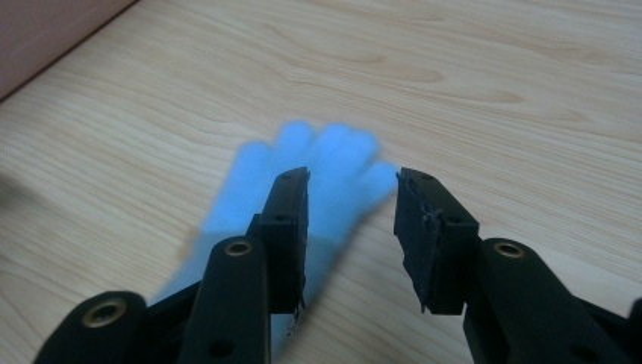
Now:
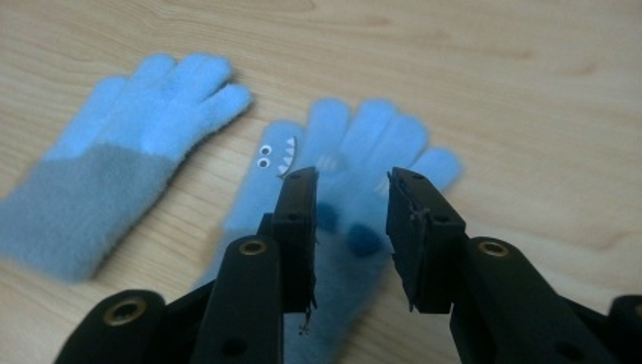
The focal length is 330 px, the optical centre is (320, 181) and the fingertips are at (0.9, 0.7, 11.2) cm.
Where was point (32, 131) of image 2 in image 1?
[178, 193]
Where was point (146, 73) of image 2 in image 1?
[287, 142]
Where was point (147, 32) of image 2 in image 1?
[277, 95]
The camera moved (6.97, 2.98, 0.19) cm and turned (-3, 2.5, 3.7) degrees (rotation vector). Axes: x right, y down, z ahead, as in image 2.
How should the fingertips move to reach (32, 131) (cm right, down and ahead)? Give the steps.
Same point in image 1: (178, 193)
Lens distortion: small
Corrected for the turn = (178, 193) rotated by (3, -2.5, -3.7) degrees = (161, 186)
Disparity in x = 161 - 32 = 129 px
Pixels from centre = 161 - 320 = -159 px
Depth = (focal length * move right - pixels from centre * move ahead) / disparity = (330 * 6.97 - (-159) * 0.19) / 129 = (2300.1 - (-30.21)) / 129 = 2330.31 / 129 = 18.1 cm
Right of the camera ≈ -16.0 cm
Down from the camera ≈ -2.8 cm
Offset = (right, down, depth) - fingertips = (-16.0, -2.8, 18.1) - (0.9, 0.7, 11.2) = (-16.9, -3.5, 6.9) cm
Between the fingers? no
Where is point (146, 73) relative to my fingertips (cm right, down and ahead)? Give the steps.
Same point in image 1: (287, 142)
Lens distortion: small
Corrected for the turn = (287, 142) rotated by (3, -2.5, -3.7) degrees = (269, 127)
Disparity in x = 269 - 146 = 123 px
Pixels from centre = 269 - 320 = -51 px
Depth = (focal length * move right - pixels from centre * move ahead) / disparity = (330 * 6.97 - (-51) * 0.19) / 123 = (2300.1 - (-9.69)) / 123 = 2309.79 / 123 = 18.8 cm
Right of the camera = (x - centre x) * depth / focal length = (146 - 320) * 18.8 / 330 = -9.9 cm
Down from the camera = (y - centre y) * depth / focal length = (73 - 181) * 18.8 / 330 = -6.2 cm
Offset = (right, down, depth) - fingertips = (-9.9, -6.2, 18.8) - (0.9, 0.7, 11.2) = (-10.8, -6.9, 7.6) cm
Between the fingers? no
